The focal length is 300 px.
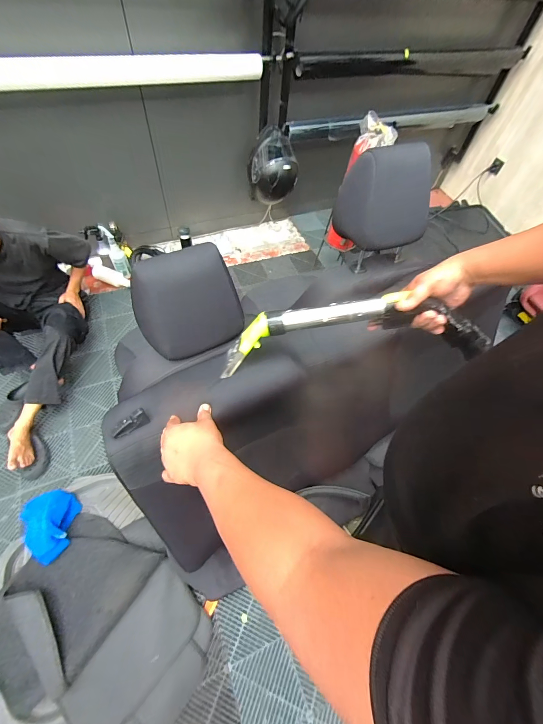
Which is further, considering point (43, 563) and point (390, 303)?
point (43, 563)

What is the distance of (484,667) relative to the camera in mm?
123

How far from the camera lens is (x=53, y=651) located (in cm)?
86.4

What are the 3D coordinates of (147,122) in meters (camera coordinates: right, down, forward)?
(-0.612, -1.182, 1.473)

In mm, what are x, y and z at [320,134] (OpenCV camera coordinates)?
(301, -1396, 1830)

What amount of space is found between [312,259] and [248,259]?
0.446 meters

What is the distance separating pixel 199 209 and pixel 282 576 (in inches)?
87.99

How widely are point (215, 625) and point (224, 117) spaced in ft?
7.518

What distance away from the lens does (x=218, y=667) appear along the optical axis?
3.132 feet

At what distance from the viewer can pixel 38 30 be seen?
119.3cm

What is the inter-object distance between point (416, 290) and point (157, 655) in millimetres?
1266

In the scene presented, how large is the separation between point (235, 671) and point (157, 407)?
38.68 inches

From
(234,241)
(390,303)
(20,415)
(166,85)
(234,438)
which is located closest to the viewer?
(390,303)

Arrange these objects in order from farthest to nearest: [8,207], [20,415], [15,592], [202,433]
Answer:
1. [8,207]
2. [20,415]
3. [15,592]
4. [202,433]

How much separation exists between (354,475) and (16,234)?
1676 mm

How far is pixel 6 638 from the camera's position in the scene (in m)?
0.926

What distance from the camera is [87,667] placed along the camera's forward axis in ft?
2.868

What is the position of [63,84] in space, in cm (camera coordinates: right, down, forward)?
(-82.0, -109.4, 117.4)

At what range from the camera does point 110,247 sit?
170.8cm

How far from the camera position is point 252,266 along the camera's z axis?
6.512ft

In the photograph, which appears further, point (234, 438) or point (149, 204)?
point (149, 204)

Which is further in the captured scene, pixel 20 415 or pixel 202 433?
pixel 20 415

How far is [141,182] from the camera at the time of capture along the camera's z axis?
1.742 meters
